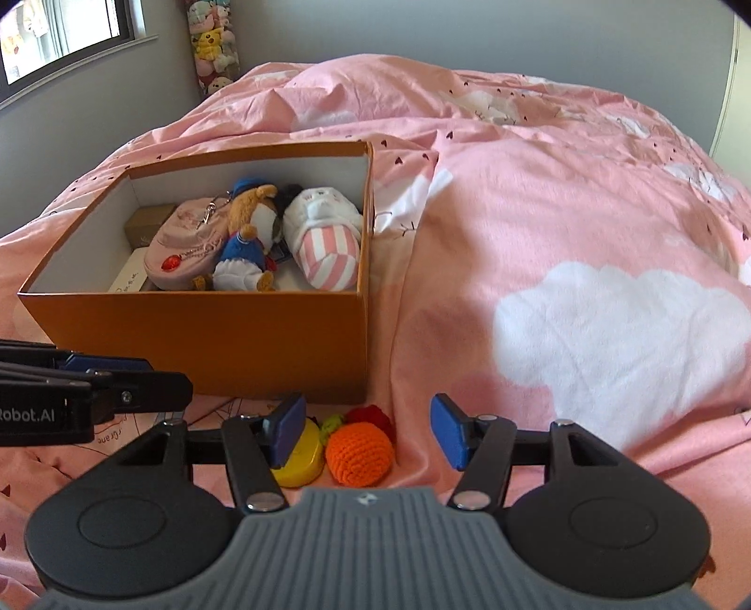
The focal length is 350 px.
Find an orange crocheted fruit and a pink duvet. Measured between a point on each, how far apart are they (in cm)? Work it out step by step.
Orange crocheted fruit: pixel (358, 452), depth ≈ 20.4 cm
Pink duvet: pixel (562, 250), depth ≈ 19.5 cm
Difference across the image ≈ 17.8 cm
Depth difference = 20.4 - 19.5 = 0.9 cm
Straight-line distance = √(difference across the image² + depth difference²) = √(17.8² + 0.9²) = 17.8 cm
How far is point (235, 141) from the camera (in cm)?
51.1
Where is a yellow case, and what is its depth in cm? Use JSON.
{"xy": [303, 467], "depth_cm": 21.6}
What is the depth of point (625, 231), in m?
0.190
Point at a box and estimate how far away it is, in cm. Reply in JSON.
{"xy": [298, 337], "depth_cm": 19.6}
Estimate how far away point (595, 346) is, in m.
0.154
